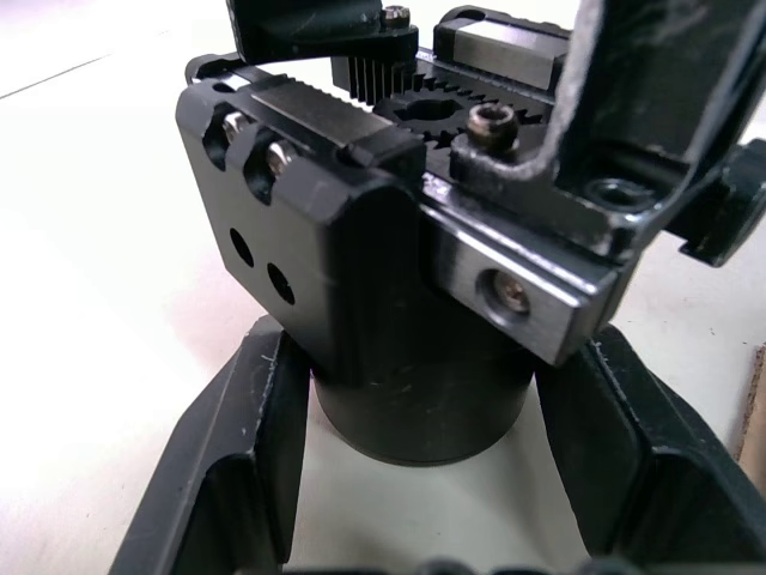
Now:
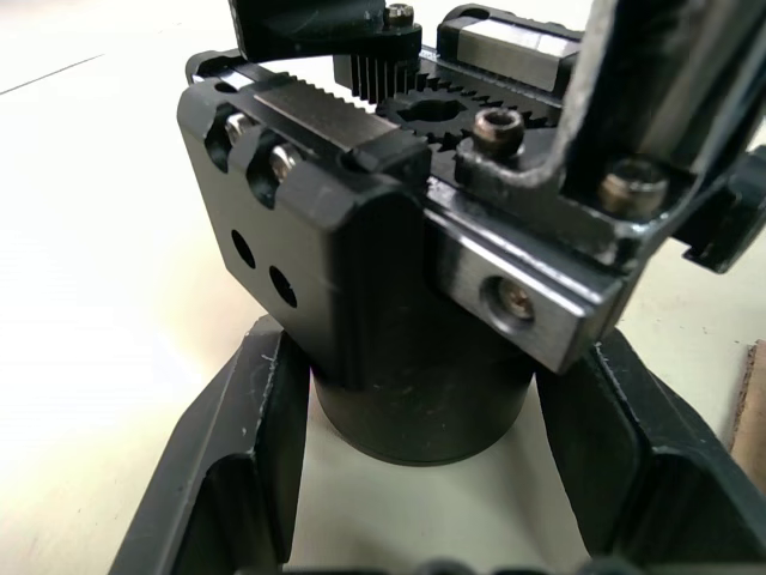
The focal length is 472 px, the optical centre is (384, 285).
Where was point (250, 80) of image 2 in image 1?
[248, 82]
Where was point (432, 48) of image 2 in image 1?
[429, 49]
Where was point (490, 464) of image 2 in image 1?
[490, 464]
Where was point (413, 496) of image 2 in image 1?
[414, 497]
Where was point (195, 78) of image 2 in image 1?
[194, 80]
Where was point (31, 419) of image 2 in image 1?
[37, 423]
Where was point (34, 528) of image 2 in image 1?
[40, 531]
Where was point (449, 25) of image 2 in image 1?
[445, 26]
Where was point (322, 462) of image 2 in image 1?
[323, 464]
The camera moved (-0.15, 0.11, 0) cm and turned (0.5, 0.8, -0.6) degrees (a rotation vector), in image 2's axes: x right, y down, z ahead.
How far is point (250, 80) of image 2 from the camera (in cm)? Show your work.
In image 1: (248, 82)
Lens distortion: small
Without the rotation = (248, 82) rotated by (-0.5, -0.8, 0.6) degrees = (243, 85)
Disparity in x = 243 - 250 = -7 px, too small to triangulate
Depth ≈ 6.9 cm
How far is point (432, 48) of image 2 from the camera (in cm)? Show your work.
In image 1: (429, 49)
Lens distortion: small
Without the rotation = (429, 49) rotated by (-0.5, -0.8, 0.6) degrees = (425, 55)
Disparity in x = 425 - 432 = -7 px, too small to triangulate
Depth ≈ 8.2 cm
